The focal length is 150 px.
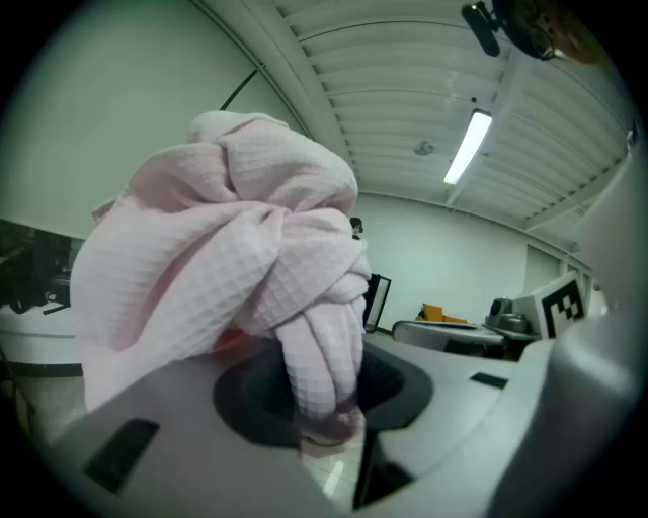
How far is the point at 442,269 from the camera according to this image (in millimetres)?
2252

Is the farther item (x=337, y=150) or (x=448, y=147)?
(x=337, y=150)

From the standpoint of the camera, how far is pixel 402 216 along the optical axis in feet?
8.766

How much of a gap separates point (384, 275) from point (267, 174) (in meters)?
2.758

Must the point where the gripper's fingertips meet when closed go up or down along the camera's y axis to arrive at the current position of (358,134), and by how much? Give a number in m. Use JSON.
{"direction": "up", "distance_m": 1.808}

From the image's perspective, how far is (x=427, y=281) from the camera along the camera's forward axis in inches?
90.88

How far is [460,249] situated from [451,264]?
34.8 centimetres

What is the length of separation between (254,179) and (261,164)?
0.011 metres

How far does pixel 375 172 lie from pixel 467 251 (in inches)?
87.32

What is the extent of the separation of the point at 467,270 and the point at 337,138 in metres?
3.019

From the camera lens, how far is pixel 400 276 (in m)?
2.489

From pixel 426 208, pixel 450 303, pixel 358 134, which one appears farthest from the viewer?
pixel 426 208

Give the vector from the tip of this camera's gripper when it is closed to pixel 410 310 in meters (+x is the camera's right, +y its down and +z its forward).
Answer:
(1.450, 0.814, 2.214)

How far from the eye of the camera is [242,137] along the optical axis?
0.243ft

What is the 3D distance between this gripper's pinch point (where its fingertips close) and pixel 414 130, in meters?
2.290

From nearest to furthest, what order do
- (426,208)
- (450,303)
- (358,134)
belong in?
(358,134) < (450,303) < (426,208)

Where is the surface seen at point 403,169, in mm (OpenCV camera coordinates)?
(1304, -1487, 2150)

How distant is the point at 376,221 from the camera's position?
283.3cm

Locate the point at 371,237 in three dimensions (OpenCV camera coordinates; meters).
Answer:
(0.880, -0.416, 2.805)

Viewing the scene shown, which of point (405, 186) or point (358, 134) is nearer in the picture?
point (358, 134)

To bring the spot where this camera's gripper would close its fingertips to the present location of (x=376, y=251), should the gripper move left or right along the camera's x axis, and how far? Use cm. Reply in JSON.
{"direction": "right", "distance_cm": 94.0}

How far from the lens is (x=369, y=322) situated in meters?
2.318

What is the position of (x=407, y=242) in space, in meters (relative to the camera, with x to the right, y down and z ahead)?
(1.499, -0.305, 2.555)

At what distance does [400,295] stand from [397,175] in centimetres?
212.6

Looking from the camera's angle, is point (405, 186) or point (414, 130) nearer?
point (414, 130)

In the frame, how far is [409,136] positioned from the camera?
1.467m

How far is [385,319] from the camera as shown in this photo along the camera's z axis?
2.450m
